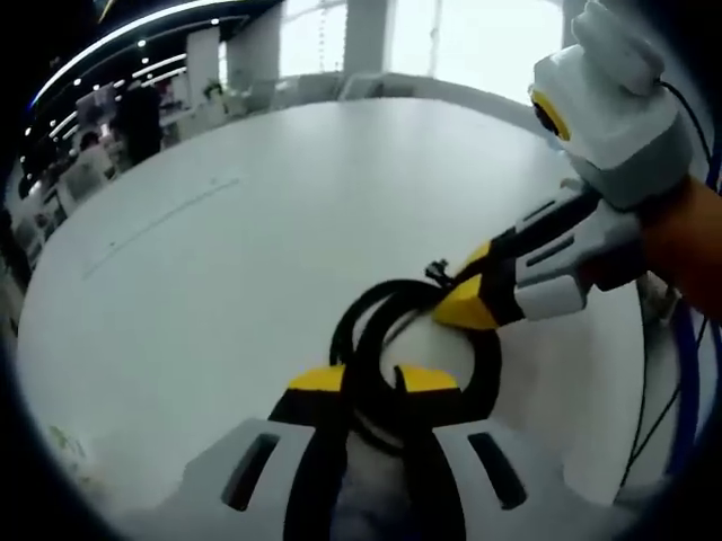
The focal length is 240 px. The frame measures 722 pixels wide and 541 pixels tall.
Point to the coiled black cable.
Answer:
[413,351]

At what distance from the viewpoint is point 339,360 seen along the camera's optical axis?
5.16 inches

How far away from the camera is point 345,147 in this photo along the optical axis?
15.55 inches

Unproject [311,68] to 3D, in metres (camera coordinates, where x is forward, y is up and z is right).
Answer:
(2.558, 2.871, -0.856)

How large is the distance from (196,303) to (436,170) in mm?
351

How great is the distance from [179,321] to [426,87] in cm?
252.0

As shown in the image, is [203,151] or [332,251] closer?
[332,251]

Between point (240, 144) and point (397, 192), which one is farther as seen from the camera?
point (240, 144)

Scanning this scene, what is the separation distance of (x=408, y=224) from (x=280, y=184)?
0.176 metres

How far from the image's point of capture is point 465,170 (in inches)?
13.98

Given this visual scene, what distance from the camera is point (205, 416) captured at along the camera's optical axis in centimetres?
9.6

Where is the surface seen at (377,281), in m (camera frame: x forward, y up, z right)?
(0.180, -0.013, 0.005)

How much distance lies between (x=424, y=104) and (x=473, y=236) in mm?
1179

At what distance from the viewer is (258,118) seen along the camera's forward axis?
65.9cm

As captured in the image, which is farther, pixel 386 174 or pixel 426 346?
pixel 386 174

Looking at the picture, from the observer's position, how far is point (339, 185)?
0.932 ft

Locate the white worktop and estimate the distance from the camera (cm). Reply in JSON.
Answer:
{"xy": [226, 260], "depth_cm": 18.5}

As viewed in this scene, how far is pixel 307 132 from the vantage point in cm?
47.5

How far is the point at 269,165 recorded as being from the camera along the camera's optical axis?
33.3cm
